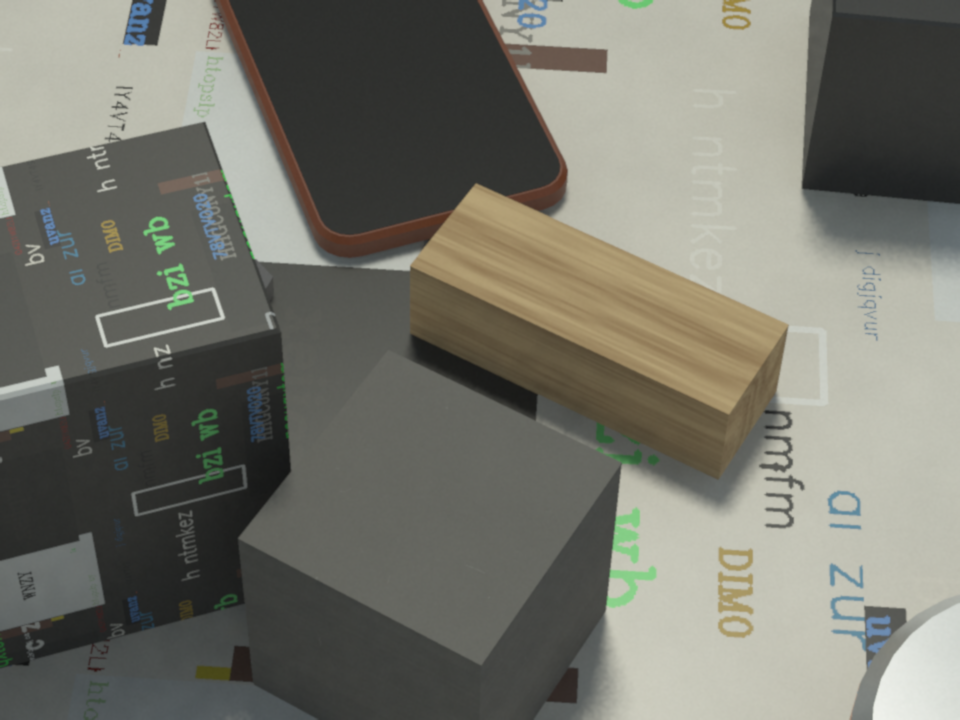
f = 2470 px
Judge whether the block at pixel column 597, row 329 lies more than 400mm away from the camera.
yes
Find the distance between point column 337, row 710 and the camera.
543mm
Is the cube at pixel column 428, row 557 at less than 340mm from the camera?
no
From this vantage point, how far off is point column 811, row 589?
575mm
